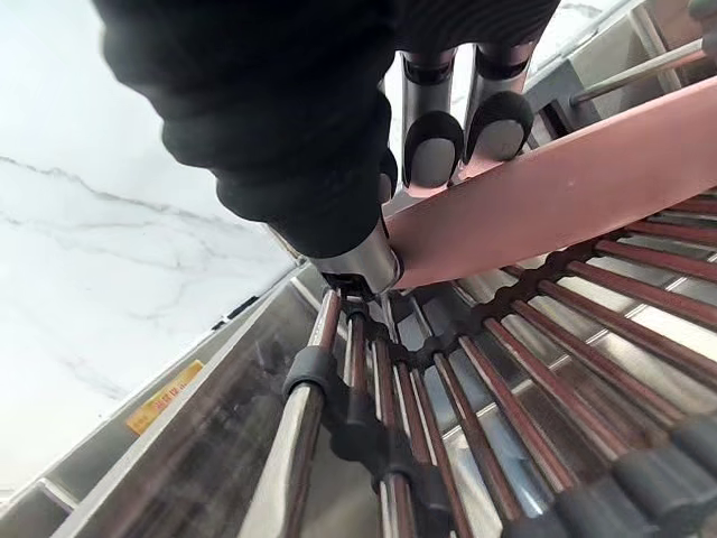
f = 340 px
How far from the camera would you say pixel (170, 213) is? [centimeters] ~43.3 centimeters
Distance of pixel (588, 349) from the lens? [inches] ~3.5 inches
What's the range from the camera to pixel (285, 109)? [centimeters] ~5.9 centimeters
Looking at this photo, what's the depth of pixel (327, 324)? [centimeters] ~8.3 centimeters
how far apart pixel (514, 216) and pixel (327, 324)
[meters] ~0.064 meters
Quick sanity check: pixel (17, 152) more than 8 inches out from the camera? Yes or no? yes
